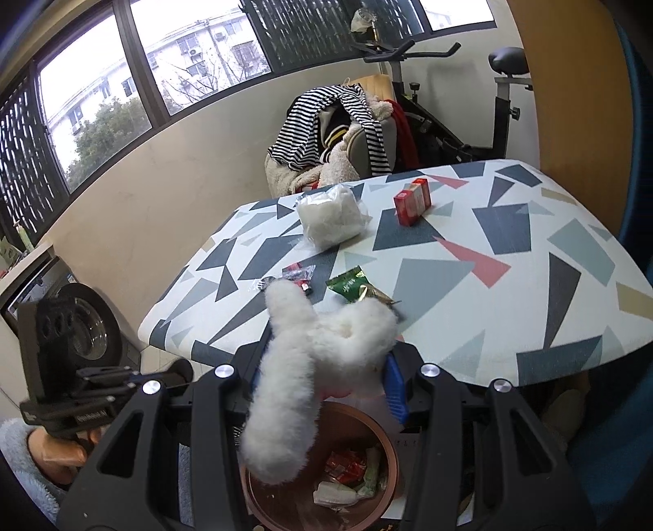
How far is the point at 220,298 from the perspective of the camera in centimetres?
45.0

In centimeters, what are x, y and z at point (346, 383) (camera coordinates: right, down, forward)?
(0.8, 5.2, 9.9)

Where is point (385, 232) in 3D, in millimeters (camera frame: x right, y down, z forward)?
(103, -52, 436)

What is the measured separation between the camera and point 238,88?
1.078m

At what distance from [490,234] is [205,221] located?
1261 mm

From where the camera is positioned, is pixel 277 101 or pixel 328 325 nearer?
pixel 328 325

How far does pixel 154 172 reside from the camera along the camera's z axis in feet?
3.196

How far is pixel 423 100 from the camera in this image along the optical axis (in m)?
1.213

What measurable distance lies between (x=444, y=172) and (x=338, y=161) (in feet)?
1.240

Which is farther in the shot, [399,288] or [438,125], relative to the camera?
[438,125]

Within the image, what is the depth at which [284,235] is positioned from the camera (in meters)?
0.566

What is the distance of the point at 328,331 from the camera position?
0.338ft

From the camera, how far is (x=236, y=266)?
0.530 m

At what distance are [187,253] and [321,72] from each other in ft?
4.195

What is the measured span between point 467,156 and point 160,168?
1.367 metres

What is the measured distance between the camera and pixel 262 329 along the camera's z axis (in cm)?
34.7

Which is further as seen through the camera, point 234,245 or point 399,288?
point 234,245
